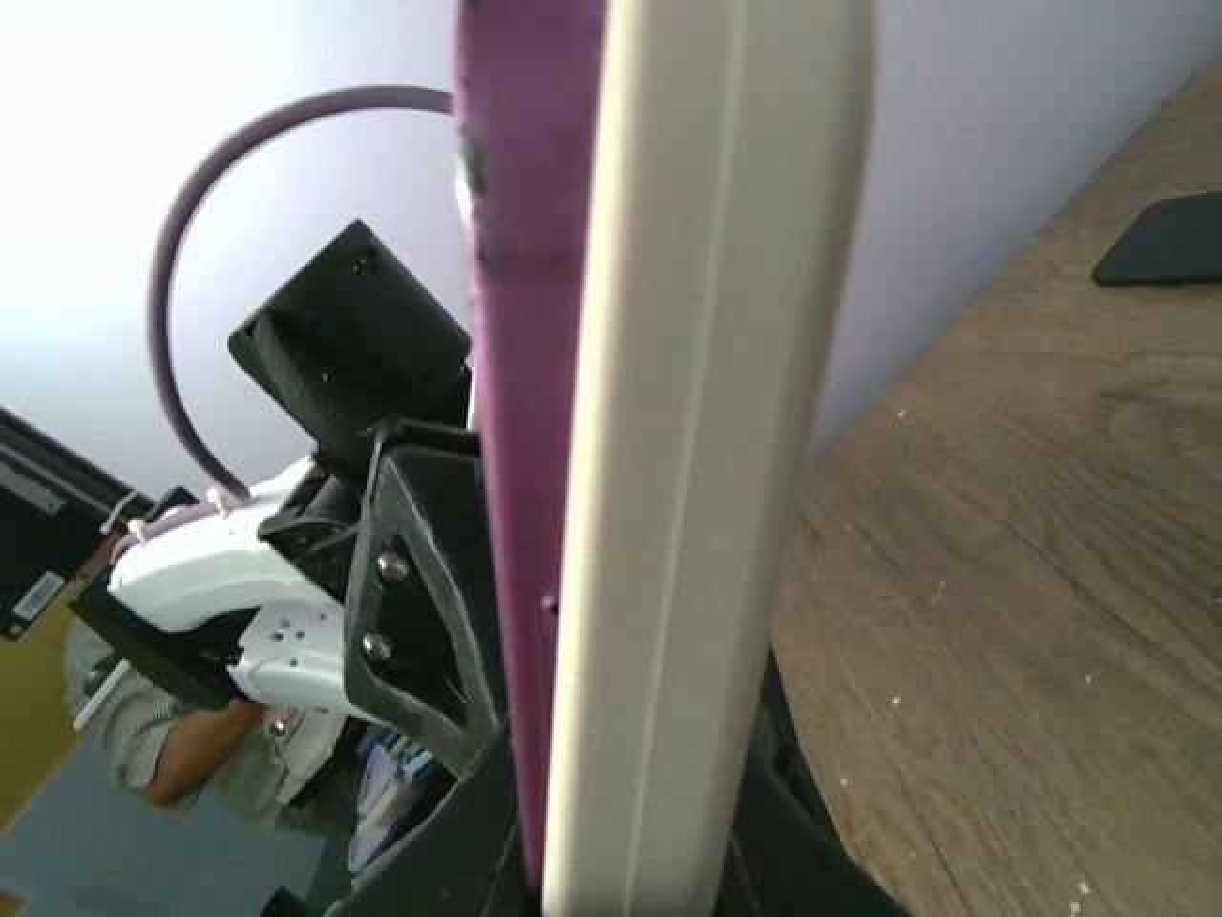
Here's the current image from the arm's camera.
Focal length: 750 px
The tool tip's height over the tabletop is 29 cm.
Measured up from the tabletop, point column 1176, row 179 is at 0 cm.
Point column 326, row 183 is 46 cm above the tabletop.
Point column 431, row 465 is 31 cm above the tabletop.
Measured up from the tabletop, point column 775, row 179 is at 33 cm.
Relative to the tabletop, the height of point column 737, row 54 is 33 cm.
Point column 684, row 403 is 32 cm above the tabletop.
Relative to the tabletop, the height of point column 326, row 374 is 35 cm.
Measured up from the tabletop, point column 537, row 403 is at 33 cm.
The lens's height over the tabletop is 33 cm.
